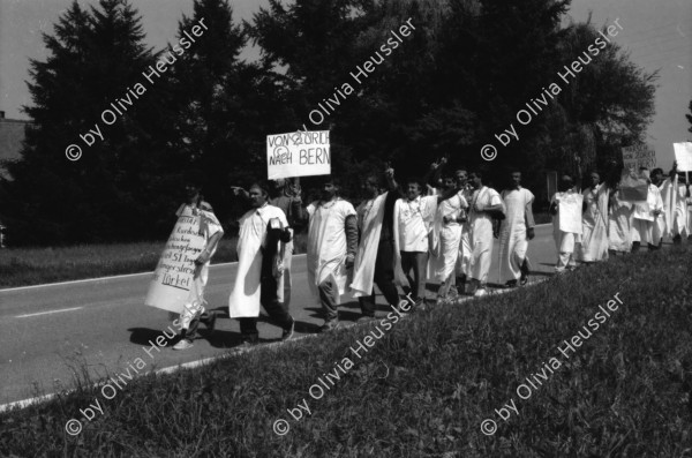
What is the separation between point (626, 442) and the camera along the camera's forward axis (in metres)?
4.77

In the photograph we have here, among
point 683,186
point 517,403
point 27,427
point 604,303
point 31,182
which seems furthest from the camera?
point 31,182

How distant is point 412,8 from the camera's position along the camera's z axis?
37812 millimetres

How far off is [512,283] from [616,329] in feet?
15.8

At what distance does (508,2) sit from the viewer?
35781mm

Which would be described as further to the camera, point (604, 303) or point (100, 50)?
point (100, 50)

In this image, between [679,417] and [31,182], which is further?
[31,182]

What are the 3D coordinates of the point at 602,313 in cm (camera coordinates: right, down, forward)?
(262, 86, 774)

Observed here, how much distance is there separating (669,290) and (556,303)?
170 cm

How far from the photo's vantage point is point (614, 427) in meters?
4.92

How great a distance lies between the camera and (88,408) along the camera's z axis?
4.85 metres

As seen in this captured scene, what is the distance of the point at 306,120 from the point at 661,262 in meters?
22.6

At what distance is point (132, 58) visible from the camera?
34.6 m

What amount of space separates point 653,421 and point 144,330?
6224 millimetres

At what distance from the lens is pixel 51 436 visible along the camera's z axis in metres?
4.45

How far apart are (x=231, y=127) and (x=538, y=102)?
14.1 meters

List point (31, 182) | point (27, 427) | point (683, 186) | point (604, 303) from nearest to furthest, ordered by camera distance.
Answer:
point (27, 427)
point (604, 303)
point (683, 186)
point (31, 182)

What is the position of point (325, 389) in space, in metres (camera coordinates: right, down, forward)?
(-0.15, 1.17, 5.55)

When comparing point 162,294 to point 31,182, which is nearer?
point 162,294

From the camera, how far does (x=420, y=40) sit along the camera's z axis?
125 ft

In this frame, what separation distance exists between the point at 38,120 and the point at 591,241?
27.1m

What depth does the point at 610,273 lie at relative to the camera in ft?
35.0

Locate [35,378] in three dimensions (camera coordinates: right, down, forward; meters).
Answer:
(-2.86, 1.38, 6.97)
